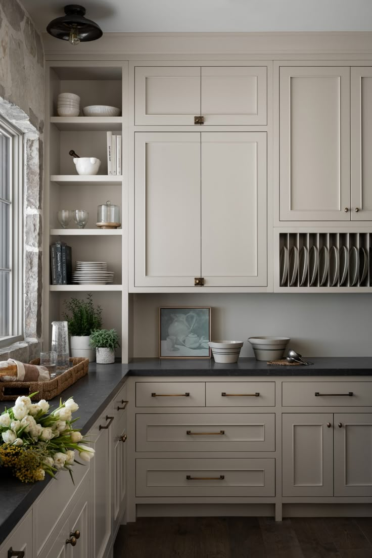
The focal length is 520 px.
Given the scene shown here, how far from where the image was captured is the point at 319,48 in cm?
305

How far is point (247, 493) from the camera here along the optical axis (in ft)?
9.45

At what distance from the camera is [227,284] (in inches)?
121

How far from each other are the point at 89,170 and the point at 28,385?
60.1 inches

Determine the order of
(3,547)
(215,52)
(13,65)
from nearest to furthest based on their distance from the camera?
1. (3,547)
2. (13,65)
3. (215,52)

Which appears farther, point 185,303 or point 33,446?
point 185,303

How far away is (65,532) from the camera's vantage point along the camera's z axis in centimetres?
155

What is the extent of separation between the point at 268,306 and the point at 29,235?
1565 millimetres

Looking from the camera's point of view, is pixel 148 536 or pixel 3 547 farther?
pixel 148 536

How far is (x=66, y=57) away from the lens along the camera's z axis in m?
3.06

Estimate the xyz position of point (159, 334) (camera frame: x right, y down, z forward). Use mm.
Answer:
(-169, 362, 3346)

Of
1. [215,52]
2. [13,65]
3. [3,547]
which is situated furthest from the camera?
[215,52]

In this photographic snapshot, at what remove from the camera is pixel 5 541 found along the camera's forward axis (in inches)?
42.0

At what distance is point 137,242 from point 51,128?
0.88m

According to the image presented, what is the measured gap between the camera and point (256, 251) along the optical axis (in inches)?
121

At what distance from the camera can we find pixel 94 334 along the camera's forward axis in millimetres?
3045

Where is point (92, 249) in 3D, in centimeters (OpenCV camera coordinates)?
(-61, -19, 336)

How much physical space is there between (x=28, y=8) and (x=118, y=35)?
0.53 m

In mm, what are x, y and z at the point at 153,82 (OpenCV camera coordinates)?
(-193, -1168, 3064)

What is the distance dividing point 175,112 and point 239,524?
238 centimetres

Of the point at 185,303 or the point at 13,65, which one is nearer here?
the point at 13,65

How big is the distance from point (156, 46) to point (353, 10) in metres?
1.10

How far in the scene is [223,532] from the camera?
2.74 metres
